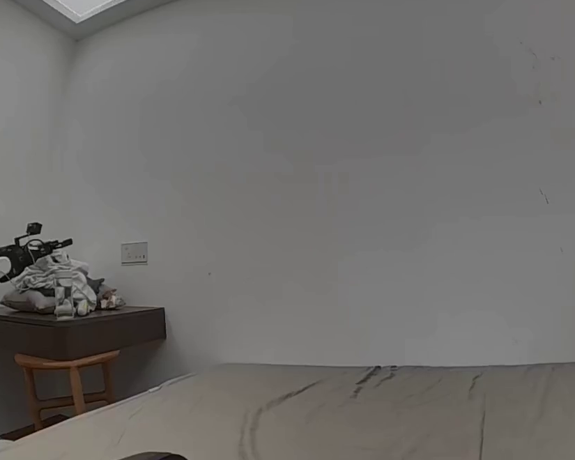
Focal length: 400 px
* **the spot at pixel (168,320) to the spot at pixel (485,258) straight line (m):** 1.4
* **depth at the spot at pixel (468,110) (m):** 1.4
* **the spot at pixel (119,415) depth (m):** 1.0
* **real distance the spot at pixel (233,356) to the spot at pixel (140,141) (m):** 1.1
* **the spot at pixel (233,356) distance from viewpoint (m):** 1.6
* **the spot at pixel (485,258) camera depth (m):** 1.3
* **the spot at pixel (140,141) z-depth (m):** 1.9
